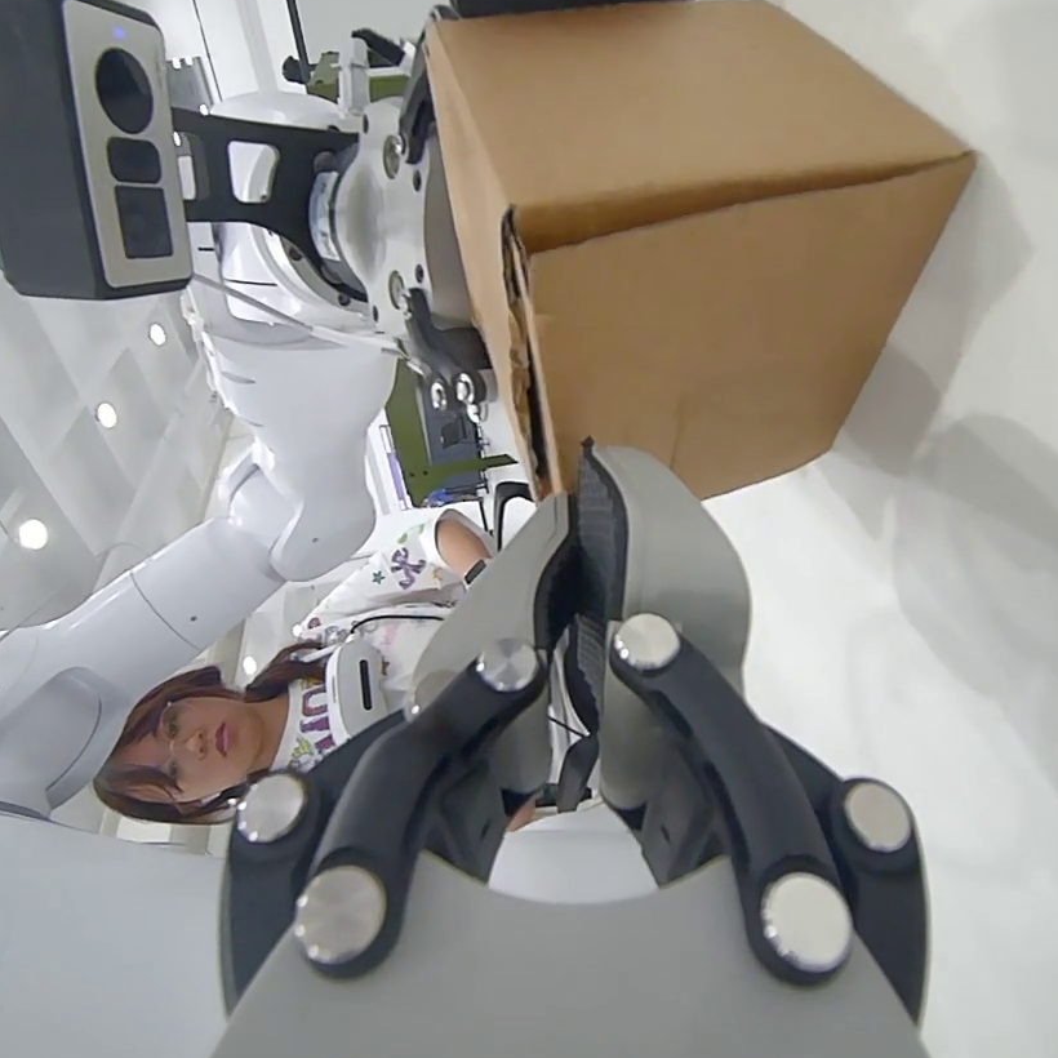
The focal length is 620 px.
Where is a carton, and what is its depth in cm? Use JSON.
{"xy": [697, 225], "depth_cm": 9.3}
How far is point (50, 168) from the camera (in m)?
0.127
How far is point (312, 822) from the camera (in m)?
0.066
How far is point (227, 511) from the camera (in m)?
0.513
